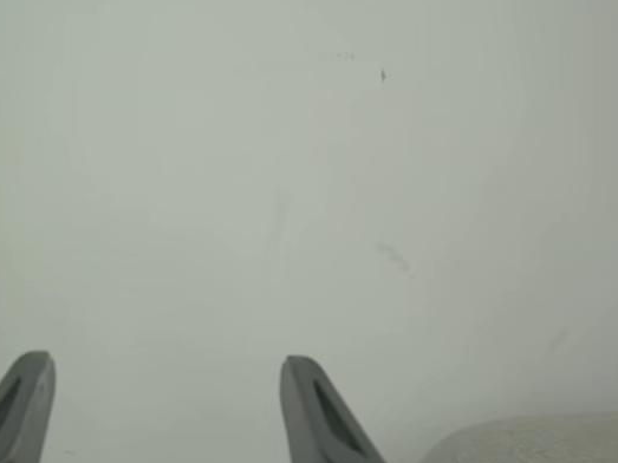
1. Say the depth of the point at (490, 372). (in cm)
The camera is 61.5 centimeters from the point at (490, 372).
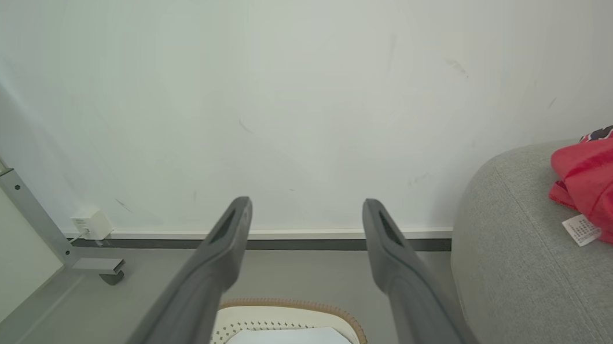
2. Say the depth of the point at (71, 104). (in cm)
The camera is 69.8 centimeters from the point at (71, 104).
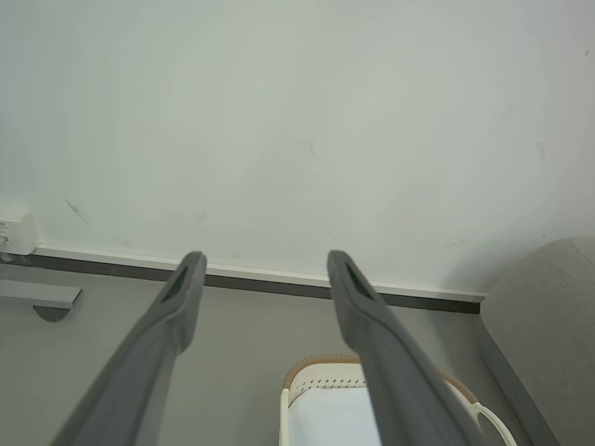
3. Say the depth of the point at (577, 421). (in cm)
The camera is 45.4 centimeters from the point at (577, 421).
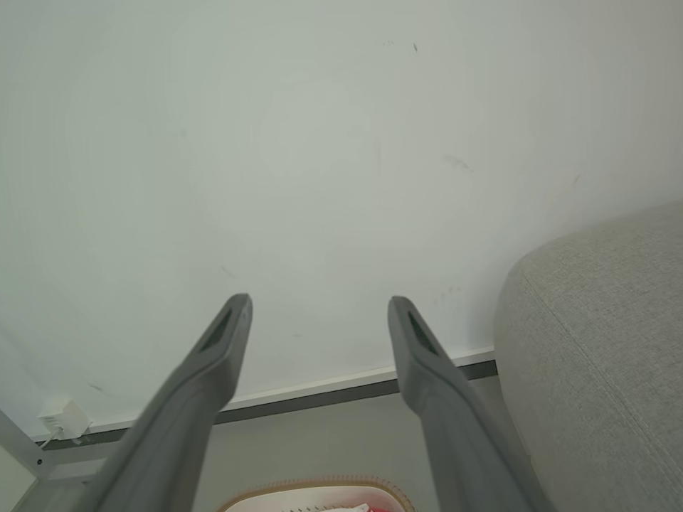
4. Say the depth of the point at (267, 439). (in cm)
The camera is 72.2 centimeters from the point at (267, 439).
